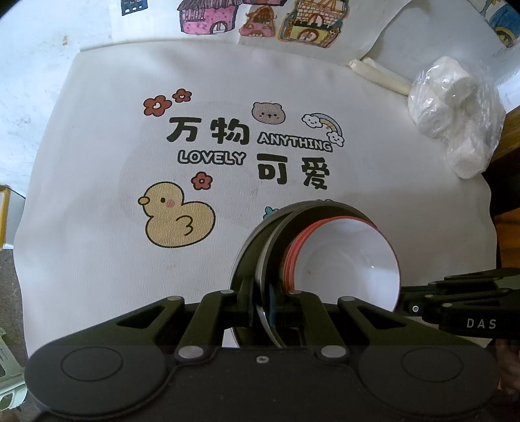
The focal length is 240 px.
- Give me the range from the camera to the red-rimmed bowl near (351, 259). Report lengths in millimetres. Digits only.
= 177
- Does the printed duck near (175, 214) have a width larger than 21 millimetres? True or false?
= True
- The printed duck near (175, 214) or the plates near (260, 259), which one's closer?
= plates
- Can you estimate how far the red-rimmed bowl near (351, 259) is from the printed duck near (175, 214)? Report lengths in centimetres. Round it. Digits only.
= 16
